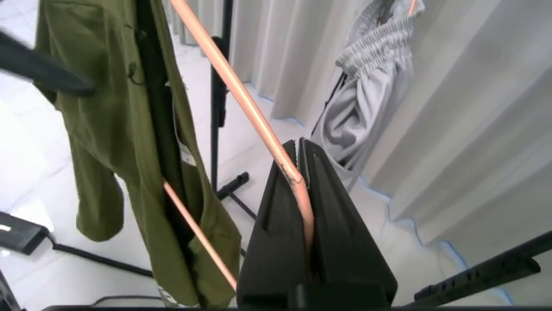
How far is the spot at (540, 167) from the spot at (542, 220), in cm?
21.3 cm
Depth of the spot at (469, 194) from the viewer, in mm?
1008 mm
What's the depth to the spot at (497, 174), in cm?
92.1 cm
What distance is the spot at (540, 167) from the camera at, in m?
0.827 m
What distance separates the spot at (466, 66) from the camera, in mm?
870 mm
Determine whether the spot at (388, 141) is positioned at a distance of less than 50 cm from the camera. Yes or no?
no
